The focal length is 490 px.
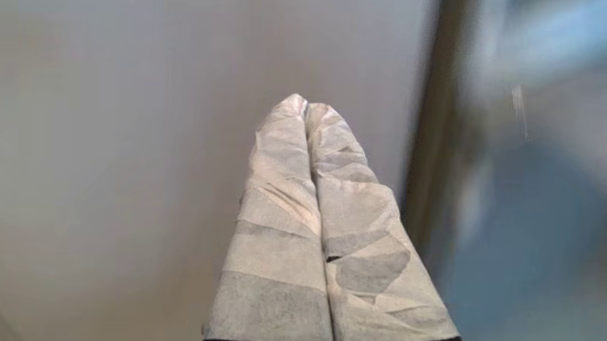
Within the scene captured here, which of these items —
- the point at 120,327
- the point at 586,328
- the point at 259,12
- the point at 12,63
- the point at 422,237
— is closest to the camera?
the point at 12,63

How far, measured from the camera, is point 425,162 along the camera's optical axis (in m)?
0.727

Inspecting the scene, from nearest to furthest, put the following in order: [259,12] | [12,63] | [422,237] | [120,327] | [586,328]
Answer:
[12,63], [259,12], [120,327], [422,237], [586,328]

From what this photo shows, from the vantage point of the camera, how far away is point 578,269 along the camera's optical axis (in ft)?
4.412

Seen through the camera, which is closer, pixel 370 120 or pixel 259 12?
pixel 259 12

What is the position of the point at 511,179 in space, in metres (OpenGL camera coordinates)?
(0.291, -0.011, -0.725)

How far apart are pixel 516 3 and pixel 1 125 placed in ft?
1.920

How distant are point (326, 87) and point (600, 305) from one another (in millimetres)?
1118

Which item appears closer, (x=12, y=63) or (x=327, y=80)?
(x=12, y=63)

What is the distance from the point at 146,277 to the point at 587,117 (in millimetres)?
638

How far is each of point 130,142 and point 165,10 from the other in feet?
0.382

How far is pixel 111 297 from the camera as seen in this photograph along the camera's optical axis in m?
0.503

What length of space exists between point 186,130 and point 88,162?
89 mm

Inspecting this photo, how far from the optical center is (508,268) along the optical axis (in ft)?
3.271

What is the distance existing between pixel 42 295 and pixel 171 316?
18.4 cm

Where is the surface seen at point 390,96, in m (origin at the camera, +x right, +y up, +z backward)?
(0.102, 0.089, -0.599)

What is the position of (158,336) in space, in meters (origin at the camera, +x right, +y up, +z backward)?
(-0.179, -0.204, -0.602)

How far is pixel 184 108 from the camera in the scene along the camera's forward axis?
421mm

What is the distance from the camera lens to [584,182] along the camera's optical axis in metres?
0.909

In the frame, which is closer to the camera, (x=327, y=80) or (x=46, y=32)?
(x=46, y=32)

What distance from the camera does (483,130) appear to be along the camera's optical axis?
23.58 inches

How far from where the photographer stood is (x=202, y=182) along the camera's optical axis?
487 mm

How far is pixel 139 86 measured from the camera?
1.250 ft
